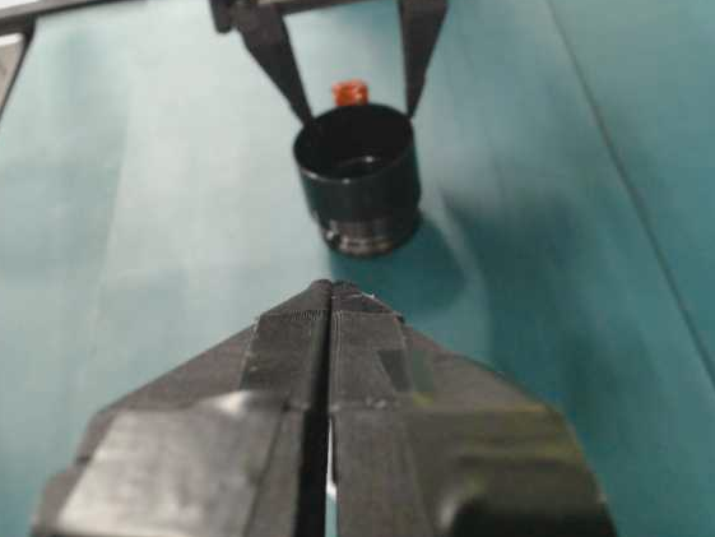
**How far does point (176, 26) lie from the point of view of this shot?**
Roughly 73.5 cm

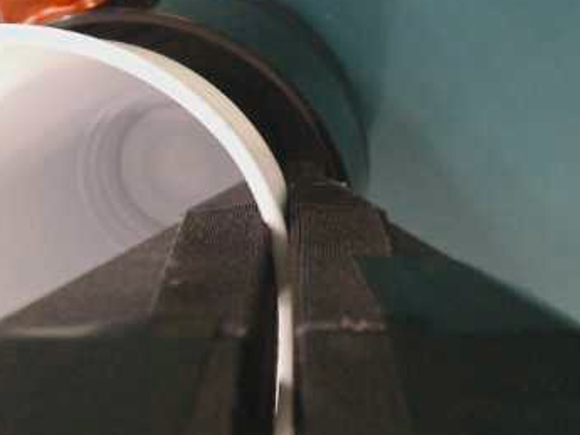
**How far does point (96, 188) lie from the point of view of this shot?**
Roughly 18.1 cm

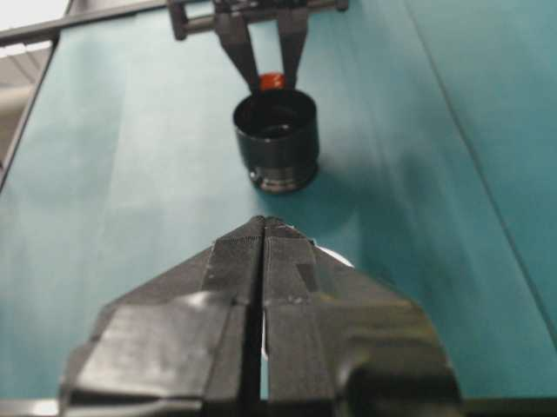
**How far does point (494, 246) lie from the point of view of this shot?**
Roughly 41.3 cm

